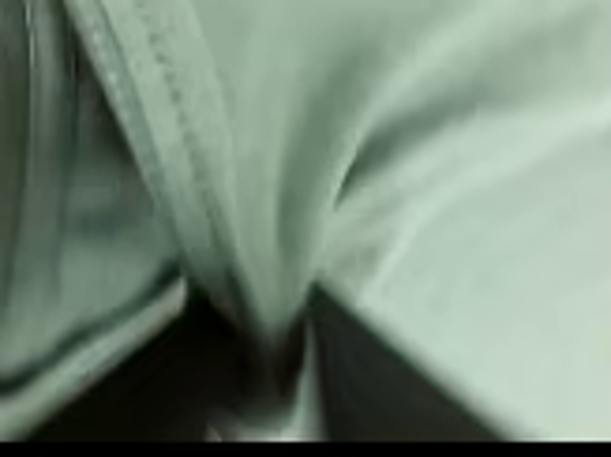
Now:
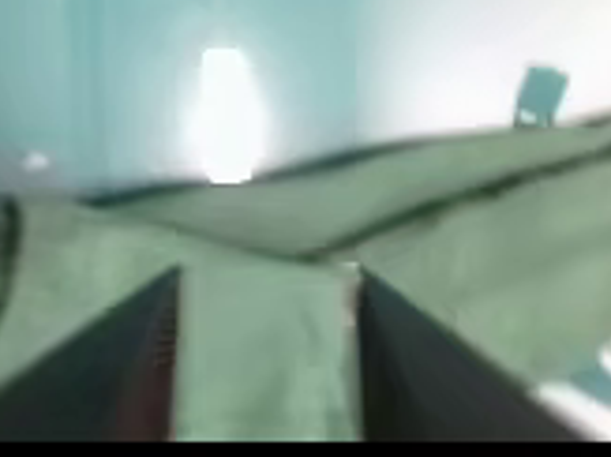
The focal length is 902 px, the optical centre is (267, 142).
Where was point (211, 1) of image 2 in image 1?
out of view
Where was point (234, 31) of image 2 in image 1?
out of view
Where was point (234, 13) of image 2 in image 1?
out of view
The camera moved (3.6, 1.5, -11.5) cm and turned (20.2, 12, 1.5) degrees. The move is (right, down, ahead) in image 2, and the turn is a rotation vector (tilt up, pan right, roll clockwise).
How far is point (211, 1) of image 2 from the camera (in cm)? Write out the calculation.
Match in image 1: out of view, so can't triangulate
Depth ≈ 38.3 cm
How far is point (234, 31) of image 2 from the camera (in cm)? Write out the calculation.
Match in image 1: out of view, so can't triangulate
Depth ≈ 39.1 cm
